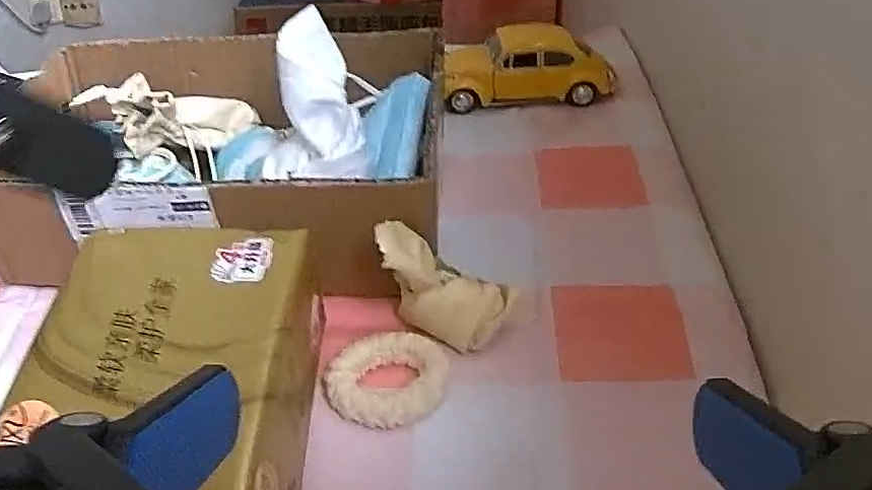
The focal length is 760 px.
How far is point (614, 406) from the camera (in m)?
0.28
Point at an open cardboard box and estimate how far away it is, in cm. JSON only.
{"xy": [342, 219], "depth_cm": 30.2}
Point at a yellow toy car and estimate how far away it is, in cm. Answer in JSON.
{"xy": [529, 62], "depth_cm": 45.4}
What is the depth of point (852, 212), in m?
0.23
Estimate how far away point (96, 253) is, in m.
0.27
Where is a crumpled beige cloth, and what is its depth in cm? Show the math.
Position in the image: (452, 295)
Edges: (409, 326), (448, 264)
Apparent size = sqrt((448 - 409)^2 + (326 - 264)^2) = 73 px
Actual size ≈ 3.0 cm
Depth = focal length * actual size / apparent size = 760 * 3.0 / 73 = 31.2 cm
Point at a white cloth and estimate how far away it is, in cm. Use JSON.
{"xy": [312, 87], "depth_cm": 29.7}
